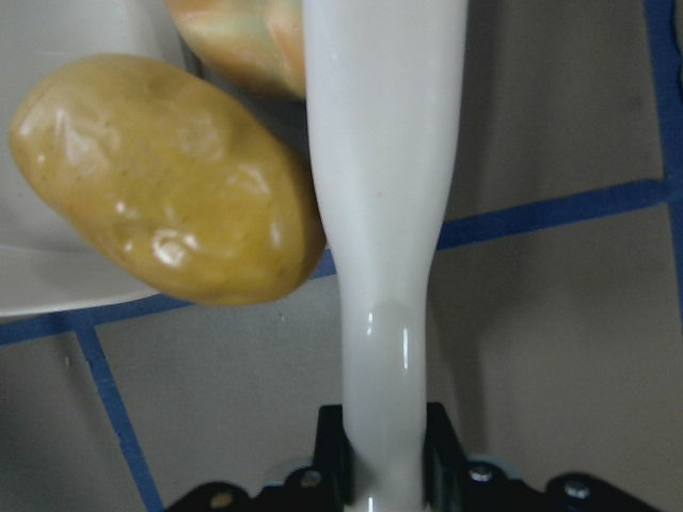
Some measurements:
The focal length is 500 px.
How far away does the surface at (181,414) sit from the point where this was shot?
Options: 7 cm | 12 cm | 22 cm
22 cm

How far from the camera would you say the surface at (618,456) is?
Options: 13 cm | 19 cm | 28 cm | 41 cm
19 cm

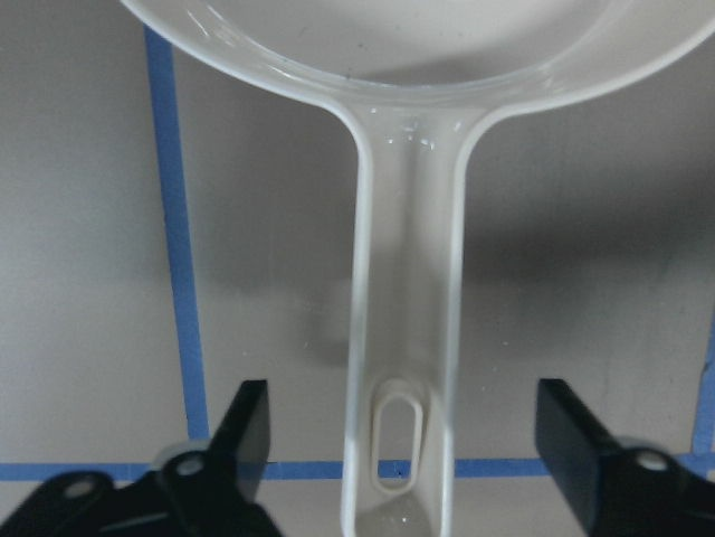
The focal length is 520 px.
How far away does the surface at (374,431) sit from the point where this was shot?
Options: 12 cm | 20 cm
20 cm

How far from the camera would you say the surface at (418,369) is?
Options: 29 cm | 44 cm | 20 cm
20 cm

